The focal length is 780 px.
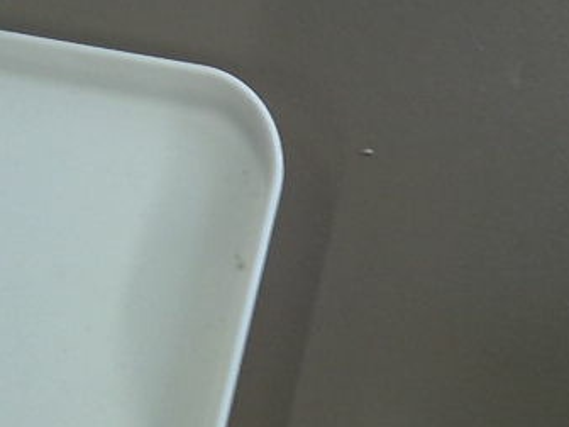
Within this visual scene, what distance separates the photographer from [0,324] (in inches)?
10.92

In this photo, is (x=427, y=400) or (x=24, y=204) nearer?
(x=427, y=400)

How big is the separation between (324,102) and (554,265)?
0.295ft

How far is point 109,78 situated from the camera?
280 mm

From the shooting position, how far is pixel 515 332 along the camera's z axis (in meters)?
0.24

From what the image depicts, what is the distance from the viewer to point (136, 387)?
0.26 m

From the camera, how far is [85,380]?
0.874ft

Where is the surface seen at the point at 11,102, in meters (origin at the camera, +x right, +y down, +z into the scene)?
(-0.100, -0.040, 0.290)

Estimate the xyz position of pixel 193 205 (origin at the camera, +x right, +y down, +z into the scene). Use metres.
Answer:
(-0.031, -0.002, 0.266)

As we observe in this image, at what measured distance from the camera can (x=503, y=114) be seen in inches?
9.80

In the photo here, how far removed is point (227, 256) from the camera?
0.856 ft

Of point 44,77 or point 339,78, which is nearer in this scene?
point 339,78

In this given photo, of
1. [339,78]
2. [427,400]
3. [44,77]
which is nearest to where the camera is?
[427,400]

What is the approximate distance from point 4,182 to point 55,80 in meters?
0.04

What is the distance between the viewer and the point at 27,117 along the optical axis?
0.29 metres

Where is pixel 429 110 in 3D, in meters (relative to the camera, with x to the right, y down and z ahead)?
(0.046, -0.032, 0.255)

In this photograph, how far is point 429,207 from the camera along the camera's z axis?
250 millimetres

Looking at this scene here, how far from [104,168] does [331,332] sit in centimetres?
9.9

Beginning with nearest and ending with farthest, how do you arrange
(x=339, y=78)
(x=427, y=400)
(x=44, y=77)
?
(x=427, y=400)
(x=339, y=78)
(x=44, y=77)

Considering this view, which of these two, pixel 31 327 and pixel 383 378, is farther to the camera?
pixel 31 327

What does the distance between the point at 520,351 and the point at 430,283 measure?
3.4 centimetres

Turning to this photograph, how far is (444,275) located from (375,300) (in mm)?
23

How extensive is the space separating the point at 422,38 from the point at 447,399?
0.12 meters
